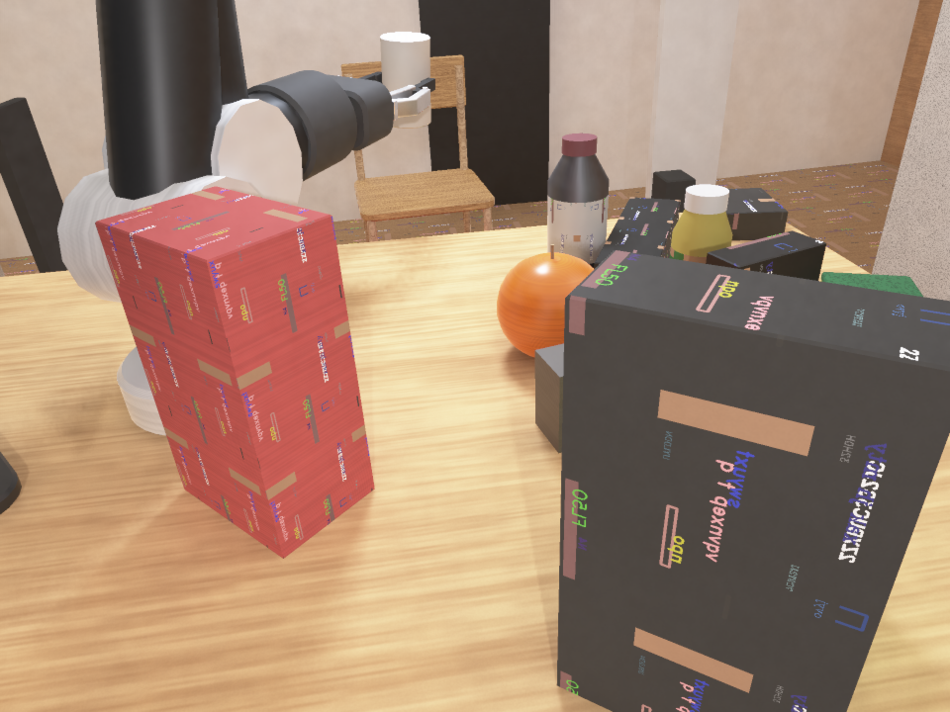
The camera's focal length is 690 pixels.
closer one? the box seen at (246,356) / the bottle seen at (578,200)
[a] the bottle [b] the box
b
Compared with the cylinder seen at (406,68), is the surface at (103,223) farther from the camera?
[a] Yes [b] No
b
Measured from the camera, is the surface at (569,651) farther than the surface at (288,213)?
[a] Yes [b] No
b
Tell me how far into the scene the surface at (707,293) sits, measured from the camera.
[a] 19 cm [b] 36 cm
a
What depth would a depth sensor at the camera report for the surface at (743,693)?
[a] 23 cm [b] 43 cm [c] 12 cm
a
